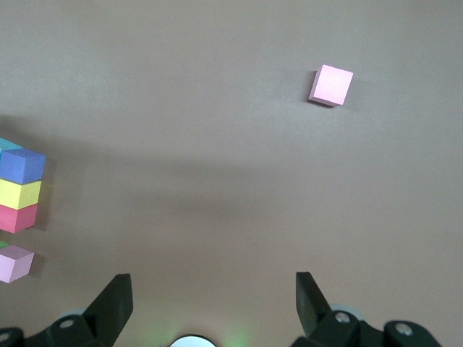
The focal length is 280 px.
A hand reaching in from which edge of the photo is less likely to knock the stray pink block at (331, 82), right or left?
left
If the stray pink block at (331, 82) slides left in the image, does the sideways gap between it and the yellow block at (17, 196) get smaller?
yes
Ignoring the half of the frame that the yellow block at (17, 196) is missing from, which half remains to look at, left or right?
left
